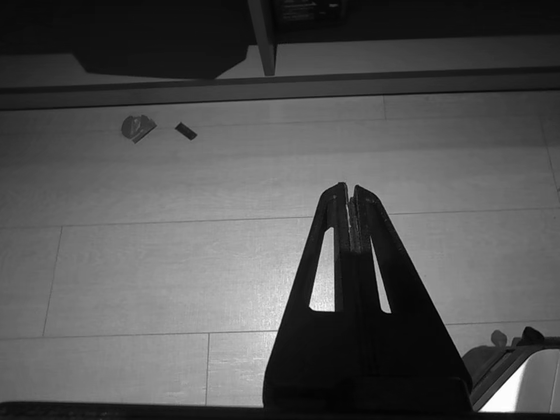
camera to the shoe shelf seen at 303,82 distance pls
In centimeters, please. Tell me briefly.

About 72 cm.

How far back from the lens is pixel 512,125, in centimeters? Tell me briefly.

Somewhere near 71 cm.

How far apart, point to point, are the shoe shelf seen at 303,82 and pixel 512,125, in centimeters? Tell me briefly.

43 cm

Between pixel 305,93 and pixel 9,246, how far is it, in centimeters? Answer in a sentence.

That's roughly 64 cm.

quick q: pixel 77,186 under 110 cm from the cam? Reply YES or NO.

YES

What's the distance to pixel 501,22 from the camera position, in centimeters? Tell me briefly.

69 cm, roughly.

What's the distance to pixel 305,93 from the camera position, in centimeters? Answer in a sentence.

Pixel 305,93 sits about 76 cm away.

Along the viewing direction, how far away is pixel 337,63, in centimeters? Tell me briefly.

Maybe 71 cm.

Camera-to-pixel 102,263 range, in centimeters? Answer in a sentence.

It's roughly 72 cm from the lens.

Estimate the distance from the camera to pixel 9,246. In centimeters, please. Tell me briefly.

Depth: 75 cm.

